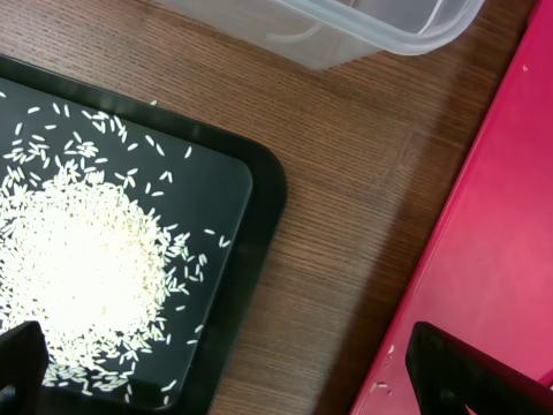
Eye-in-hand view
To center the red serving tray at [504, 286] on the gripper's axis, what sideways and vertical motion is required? right by 18.0 cm and down by 8.0 cm
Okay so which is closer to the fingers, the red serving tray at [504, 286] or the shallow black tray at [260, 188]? the shallow black tray
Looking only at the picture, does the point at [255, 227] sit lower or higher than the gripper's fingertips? higher
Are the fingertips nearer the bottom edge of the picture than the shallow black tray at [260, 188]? yes
